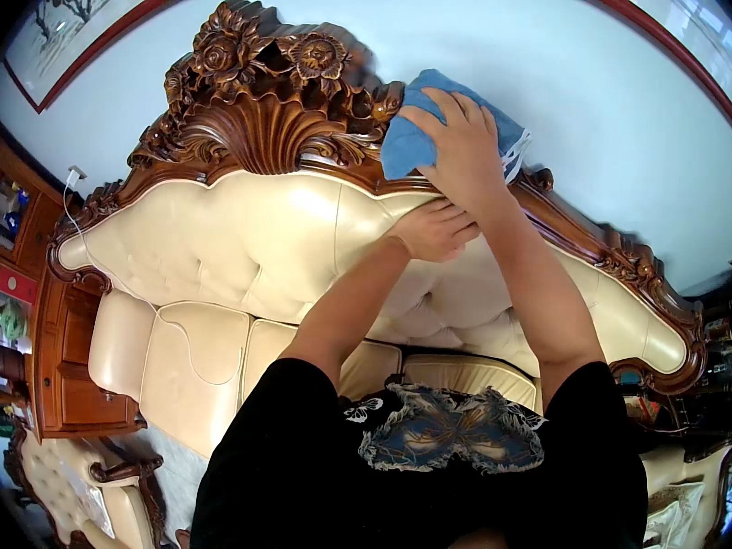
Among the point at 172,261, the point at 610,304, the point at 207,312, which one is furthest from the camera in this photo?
the point at 207,312

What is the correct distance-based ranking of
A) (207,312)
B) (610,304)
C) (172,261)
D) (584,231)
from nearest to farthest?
(584,231) < (610,304) < (172,261) < (207,312)

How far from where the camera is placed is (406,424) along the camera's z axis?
23.2cm

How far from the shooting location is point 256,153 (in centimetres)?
38.8

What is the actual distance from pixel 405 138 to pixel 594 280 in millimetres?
559

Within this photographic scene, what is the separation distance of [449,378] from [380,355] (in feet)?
0.82

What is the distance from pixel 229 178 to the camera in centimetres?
47.6

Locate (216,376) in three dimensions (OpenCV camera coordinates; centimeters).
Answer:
(-57.8, 39.0, 91.8)

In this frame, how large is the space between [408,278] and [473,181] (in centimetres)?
25.1

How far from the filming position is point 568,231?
17.79 inches

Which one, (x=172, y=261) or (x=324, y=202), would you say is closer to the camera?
(x=324, y=202)

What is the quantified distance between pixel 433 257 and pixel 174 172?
1.941 ft

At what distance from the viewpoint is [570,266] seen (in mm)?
497

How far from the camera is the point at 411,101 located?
1.011 ft

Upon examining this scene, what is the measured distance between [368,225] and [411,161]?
187mm

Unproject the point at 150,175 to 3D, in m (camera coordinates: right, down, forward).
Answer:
(-0.561, -0.250, 0.534)

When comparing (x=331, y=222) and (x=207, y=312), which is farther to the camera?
(x=207, y=312)

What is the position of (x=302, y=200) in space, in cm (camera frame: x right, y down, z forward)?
(-11.2, -12.9, 47.0)

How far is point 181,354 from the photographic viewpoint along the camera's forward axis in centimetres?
91.2

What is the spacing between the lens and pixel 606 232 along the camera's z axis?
45.9 centimetres

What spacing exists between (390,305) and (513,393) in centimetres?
61.5

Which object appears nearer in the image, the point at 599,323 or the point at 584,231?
the point at 584,231

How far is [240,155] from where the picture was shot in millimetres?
397
